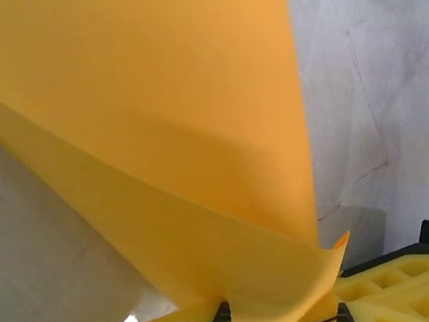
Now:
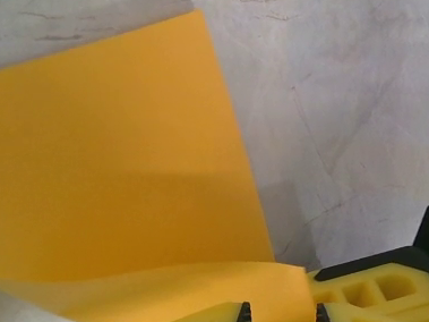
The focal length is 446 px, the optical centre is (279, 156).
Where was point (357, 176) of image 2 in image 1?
[401, 135]
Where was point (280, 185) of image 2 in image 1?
[334, 136]
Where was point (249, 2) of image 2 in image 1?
out of view
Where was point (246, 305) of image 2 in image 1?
on the gripper
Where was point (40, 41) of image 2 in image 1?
out of view
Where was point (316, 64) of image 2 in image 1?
[368, 10]
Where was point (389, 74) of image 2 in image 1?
out of view
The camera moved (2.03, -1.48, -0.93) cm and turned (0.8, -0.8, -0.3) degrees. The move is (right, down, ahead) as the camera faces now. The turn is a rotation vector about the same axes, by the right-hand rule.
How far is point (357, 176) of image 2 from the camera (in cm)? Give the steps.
Match in image 1: (401, 135)
Lens distortion: small
Without the rotation = (401, 135) rotated by (-0.8, 0.8, 0.3) degrees = (408, 142)
Shift in x = 408 - 357 = 51 px
Pixels from centre = 408 - 279 = 129 px
Depth = (focal length * move right - pixels from centre * move ahead) / shift = (446 * 2.03 - 129 * (-0.93)) / 51 = (905.38 - (-119.97)) / 51 = 1025.35 / 51 = 20.1 cm
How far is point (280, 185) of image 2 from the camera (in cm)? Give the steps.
Match in image 1: (334, 136)
Lens distortion: small
Without the rotation = (334, 136) rotated by (-0.8, 0.8, 0.3) degrees = (340, 143)
Shift in x = 340 - 280 = 60 px
Pixels from centre = 340 - 279 = 61 px
Depth = (focal length * move right - pixels from centre * move ahead) / shift = (446 * 2.03 - 61 * (-0.93)) / 60 = (905.38 - (-56.73)) / 60 = 962.11 / 60 = 16.0 cm
